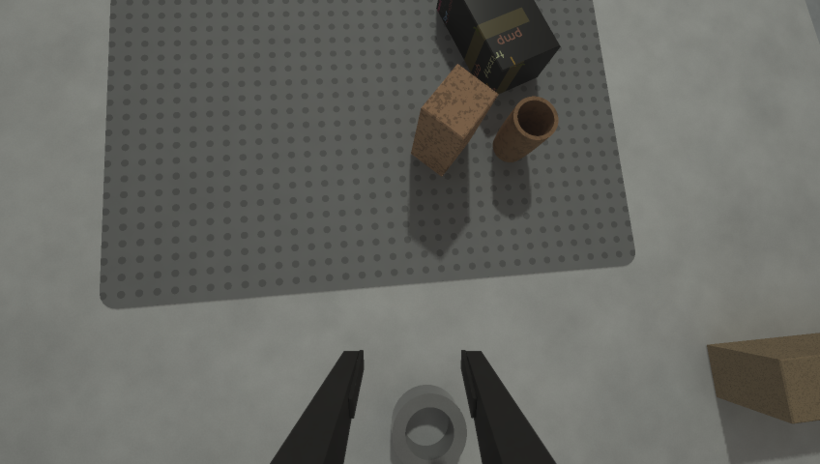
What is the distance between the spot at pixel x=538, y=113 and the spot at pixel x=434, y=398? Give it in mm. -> Approx. 207 millimeters.
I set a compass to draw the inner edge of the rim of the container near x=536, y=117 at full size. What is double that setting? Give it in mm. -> Approx. 25 millimeters.
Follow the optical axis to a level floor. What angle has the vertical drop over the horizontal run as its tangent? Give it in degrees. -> Approx. 81°.
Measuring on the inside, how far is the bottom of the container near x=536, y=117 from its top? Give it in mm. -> Approx. 43 millimeters.
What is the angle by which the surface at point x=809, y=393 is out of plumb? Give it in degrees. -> Approx. 90°.
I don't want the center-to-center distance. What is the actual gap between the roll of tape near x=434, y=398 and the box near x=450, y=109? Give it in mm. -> Approx. 153 millimeters.
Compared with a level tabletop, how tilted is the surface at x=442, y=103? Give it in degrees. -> Approx. 0°.
